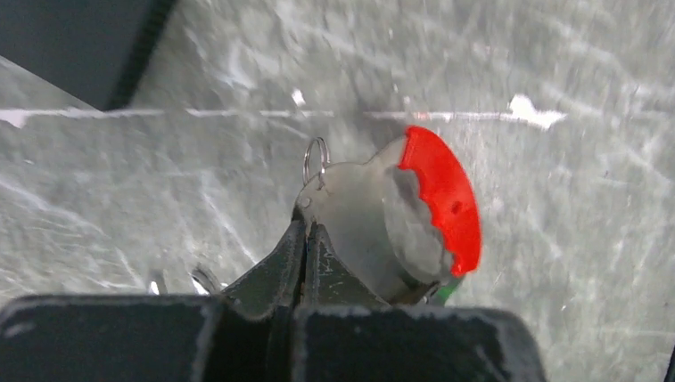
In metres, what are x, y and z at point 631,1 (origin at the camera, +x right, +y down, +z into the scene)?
(0.156, -0.101, 0.205)

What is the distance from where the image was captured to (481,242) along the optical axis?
224 mm

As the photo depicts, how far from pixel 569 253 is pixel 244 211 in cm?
20.4

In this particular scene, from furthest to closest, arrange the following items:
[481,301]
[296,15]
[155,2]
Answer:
1. [481,301]
2. [296,15]
3. [155,2]

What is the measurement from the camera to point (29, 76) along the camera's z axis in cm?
20.5

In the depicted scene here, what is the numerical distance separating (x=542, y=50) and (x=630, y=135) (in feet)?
0.246

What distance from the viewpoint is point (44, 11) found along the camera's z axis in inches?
6.84

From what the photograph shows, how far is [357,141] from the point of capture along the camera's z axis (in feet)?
0.726

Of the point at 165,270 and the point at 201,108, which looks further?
the point at 165,270

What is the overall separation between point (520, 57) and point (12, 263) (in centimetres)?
32.9

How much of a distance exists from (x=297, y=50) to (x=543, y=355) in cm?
25.6

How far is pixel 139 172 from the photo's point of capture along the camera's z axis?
0.222 m

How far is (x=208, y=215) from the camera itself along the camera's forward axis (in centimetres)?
23.1

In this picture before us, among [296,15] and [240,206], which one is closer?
[296,15]

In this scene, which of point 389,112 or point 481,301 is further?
point 481,301

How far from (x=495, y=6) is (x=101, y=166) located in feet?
0.782

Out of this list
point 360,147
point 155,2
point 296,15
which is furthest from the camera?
point 360,147

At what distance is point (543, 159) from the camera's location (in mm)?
228

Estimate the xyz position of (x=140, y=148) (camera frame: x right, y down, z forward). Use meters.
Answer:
(-0.114, -0.025, 0.218)

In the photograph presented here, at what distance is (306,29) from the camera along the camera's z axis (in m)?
0.204

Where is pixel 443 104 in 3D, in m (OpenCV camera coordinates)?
(0.059, -0.049, 0.217)

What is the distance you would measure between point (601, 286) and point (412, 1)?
0.705 feet

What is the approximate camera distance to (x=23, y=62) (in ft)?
0.588
